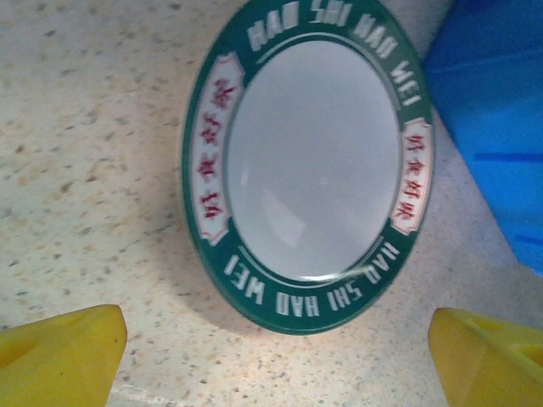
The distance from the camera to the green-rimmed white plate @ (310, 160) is 17.8cm.
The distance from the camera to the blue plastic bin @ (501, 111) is 21.7cm.
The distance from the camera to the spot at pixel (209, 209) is 13.6cm.
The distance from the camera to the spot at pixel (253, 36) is 13.7cm.
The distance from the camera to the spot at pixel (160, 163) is 13.6cm.
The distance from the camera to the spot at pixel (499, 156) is 25.5cm.
